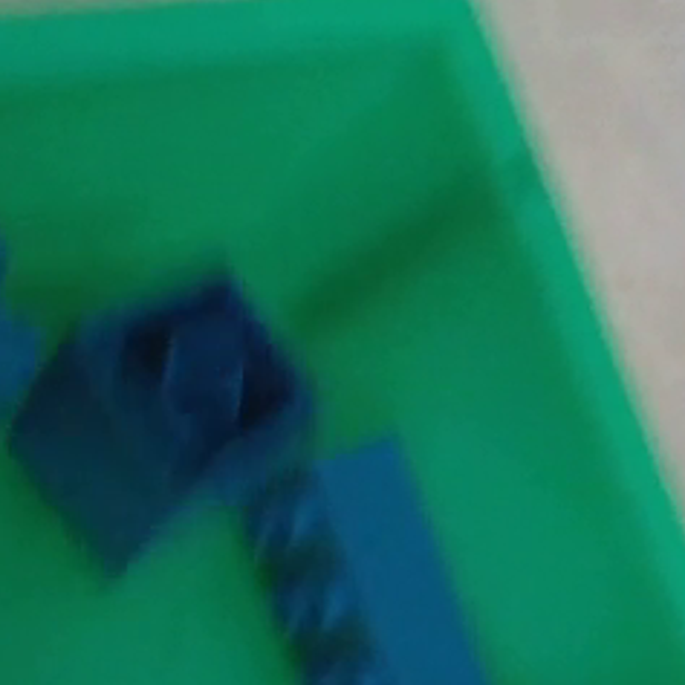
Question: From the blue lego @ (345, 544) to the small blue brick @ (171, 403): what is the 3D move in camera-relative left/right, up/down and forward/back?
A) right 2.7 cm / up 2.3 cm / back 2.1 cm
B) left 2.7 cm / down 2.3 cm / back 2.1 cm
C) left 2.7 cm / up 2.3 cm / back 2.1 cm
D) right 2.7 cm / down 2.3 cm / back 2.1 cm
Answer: C

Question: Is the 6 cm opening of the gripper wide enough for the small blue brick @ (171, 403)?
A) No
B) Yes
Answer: B

